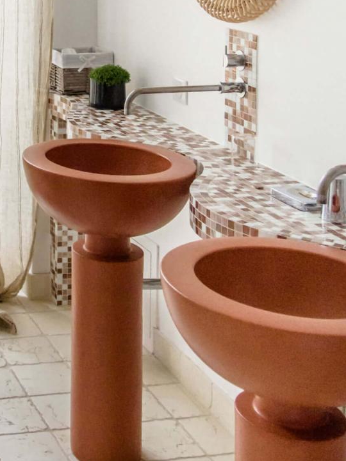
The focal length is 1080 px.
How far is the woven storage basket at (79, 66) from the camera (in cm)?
386.3
